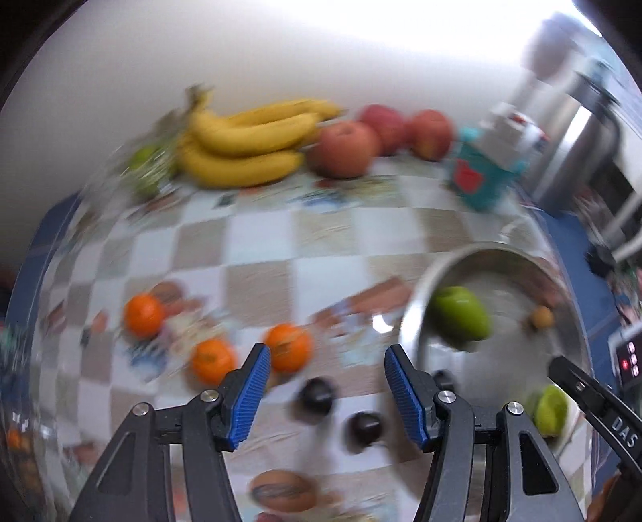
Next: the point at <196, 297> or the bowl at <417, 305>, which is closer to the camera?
That's the bowl at <417, 305>.
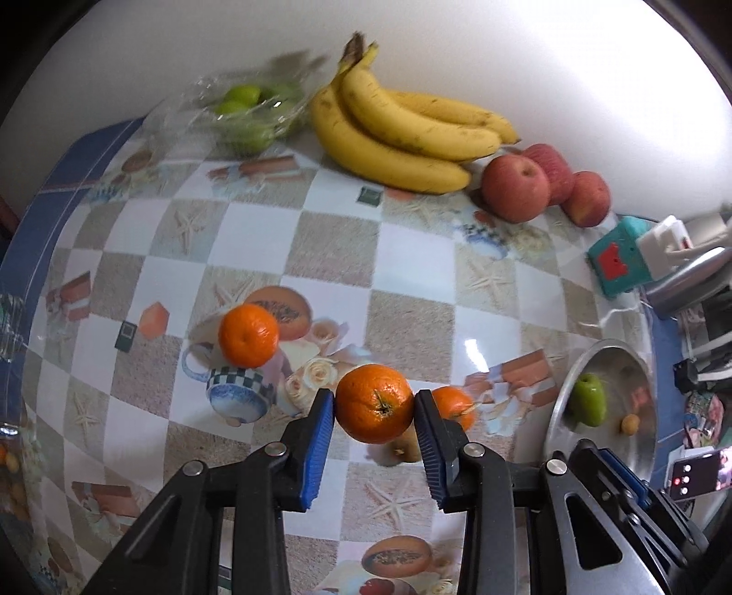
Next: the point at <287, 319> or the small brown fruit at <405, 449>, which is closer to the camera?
That's the small brown fruit at <405, 449>.
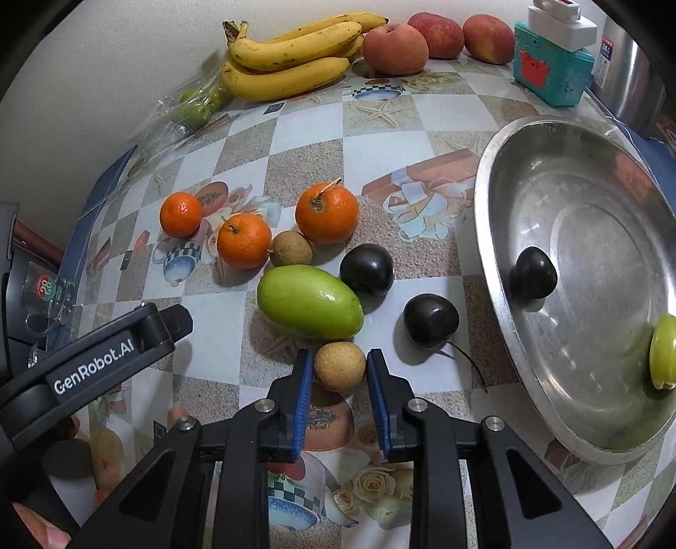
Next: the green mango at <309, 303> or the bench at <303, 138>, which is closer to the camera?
That's the green mango.
